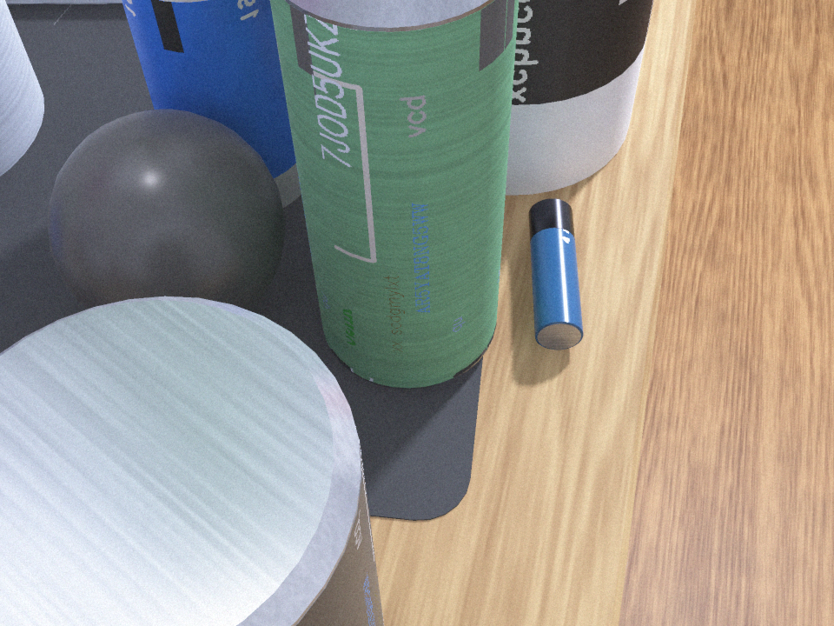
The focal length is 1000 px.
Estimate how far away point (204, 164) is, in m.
0.266
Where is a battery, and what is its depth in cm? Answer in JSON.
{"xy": [554, 275], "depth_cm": 30.3}
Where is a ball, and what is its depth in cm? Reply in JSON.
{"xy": [166, 213], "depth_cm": 25.9}
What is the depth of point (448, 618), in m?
0.254
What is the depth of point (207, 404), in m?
0.165
